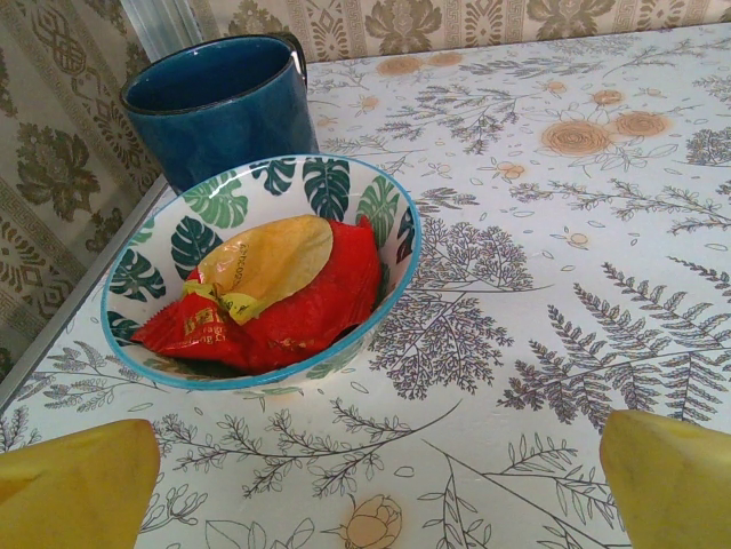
Input: What's the remaining forward stroke to the dark blue mug at column 219, row 105?
Output: 0.134 metres
Input: Relative to the hand, does the small round bowl at column 334, row 188 fall on the left or right?
Output: Left
Input: need to line the fingers up with the dark blue mug at column 219, row 105, which way, left or right?
Output: Left
Input: How far must the jaws travel forward to reach the level of the small round bowl at column 334, row 188?
Output: 0.134 metres
